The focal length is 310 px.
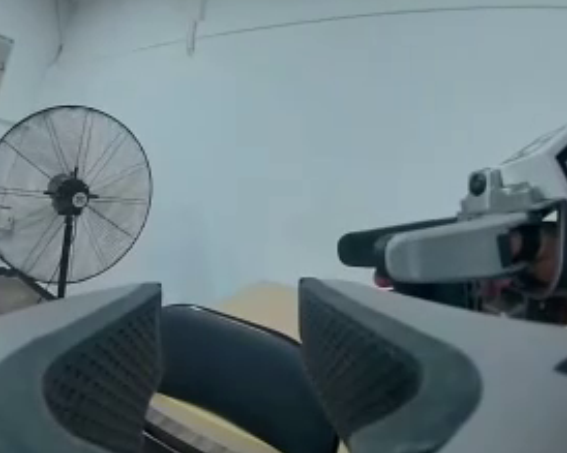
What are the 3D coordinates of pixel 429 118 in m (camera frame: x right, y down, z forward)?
(0.709, -0.476, 1.386)

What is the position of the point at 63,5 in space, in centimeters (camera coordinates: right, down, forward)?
(-228.5, -220.6, 217.6)

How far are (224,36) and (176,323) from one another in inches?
69.57

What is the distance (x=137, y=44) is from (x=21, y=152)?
58.75 inches

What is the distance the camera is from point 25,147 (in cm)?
94.6

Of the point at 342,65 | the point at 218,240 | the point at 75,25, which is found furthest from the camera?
the point at 75,25

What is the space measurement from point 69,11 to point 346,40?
294.0cm

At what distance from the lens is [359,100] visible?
4.854 feet

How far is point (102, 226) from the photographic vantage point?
1333 millimetres

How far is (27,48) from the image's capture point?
2.036 m

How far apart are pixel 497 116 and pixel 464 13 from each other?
0.561 meters

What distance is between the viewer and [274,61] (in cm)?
159.6

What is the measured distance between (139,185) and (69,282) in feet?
1.897

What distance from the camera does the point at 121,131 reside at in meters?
1.257

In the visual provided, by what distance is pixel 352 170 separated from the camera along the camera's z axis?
59.74 inches

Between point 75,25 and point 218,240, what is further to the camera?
point 75,25

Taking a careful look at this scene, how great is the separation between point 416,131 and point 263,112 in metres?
0.805

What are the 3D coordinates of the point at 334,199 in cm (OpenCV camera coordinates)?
(25.0, -12.7, 155.6)

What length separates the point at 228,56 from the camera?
5.522 feet

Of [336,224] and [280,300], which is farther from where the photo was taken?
[336,224]

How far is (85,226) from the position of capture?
1285mm

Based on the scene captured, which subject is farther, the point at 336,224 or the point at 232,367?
the point at 336,224

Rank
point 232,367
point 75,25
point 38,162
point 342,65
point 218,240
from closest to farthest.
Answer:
point 232,367 < point 38,162 < point 342,65 < point 218,240 < point 75,25
